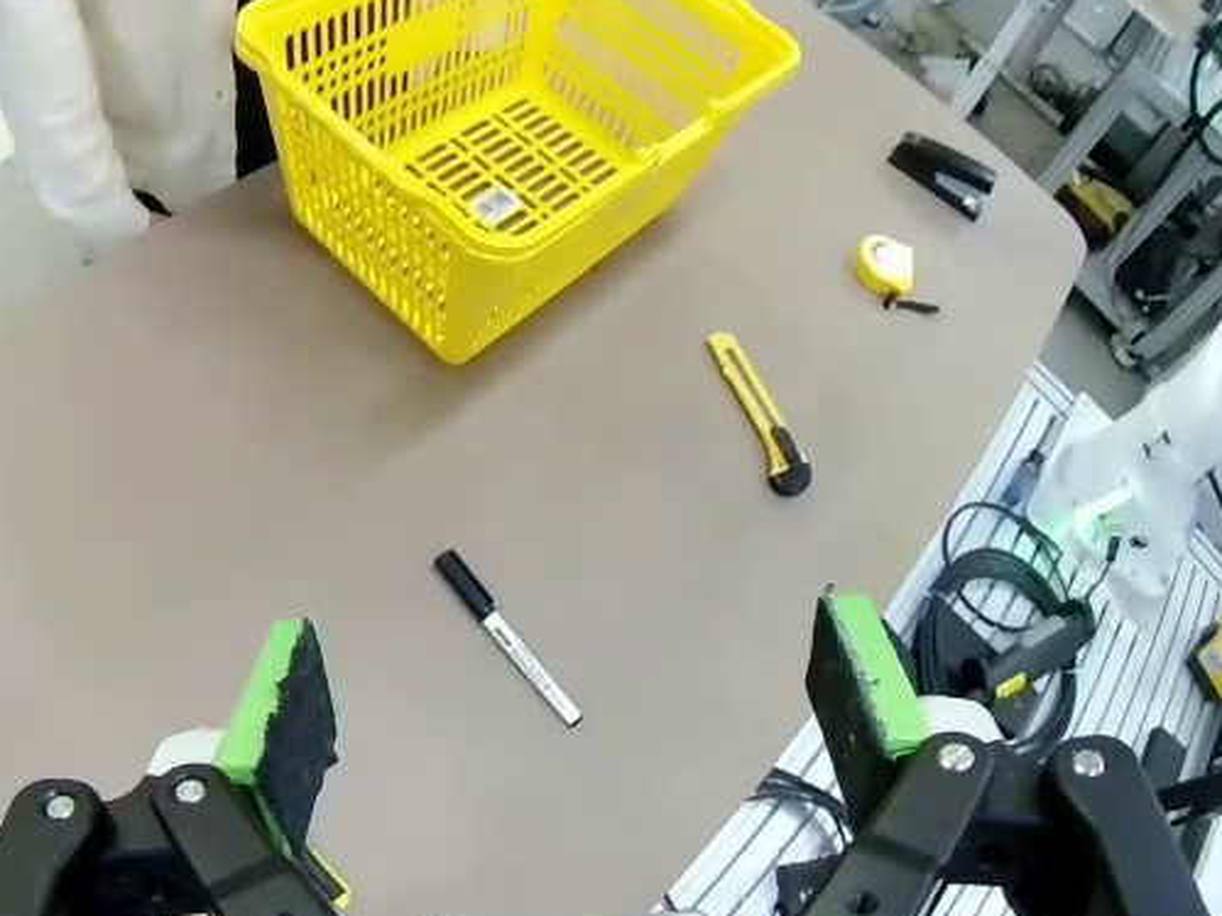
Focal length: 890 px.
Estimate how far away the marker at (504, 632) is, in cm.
56.7
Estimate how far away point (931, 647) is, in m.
0.742
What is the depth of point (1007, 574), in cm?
81.7
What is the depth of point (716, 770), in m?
0.522
